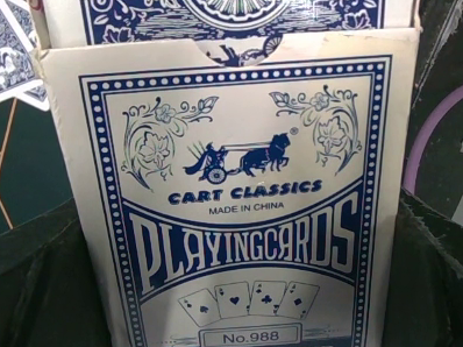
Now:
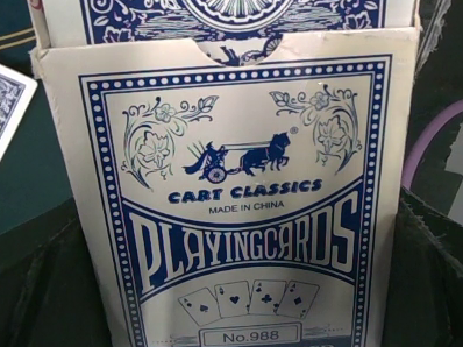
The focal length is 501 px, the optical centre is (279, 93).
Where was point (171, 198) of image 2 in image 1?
moved
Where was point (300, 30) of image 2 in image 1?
moved
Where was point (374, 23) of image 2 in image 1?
moved
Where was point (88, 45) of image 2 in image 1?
moved
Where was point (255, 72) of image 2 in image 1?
moved
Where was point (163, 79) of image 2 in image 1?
moved
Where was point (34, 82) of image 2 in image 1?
hidden
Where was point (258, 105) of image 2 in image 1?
moved
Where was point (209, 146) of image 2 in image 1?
moved
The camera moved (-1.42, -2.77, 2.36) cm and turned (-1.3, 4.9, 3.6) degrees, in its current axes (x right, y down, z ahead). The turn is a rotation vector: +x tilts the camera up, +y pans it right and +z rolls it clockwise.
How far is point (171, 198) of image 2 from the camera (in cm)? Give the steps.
Match in image 1: it moved, so can't triangulate
Estimated depth ≈ 9.4 cm
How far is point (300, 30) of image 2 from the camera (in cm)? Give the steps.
Match in image 1: it moved, so can't triangulate
Estimated depth ≈ 8.5 cm
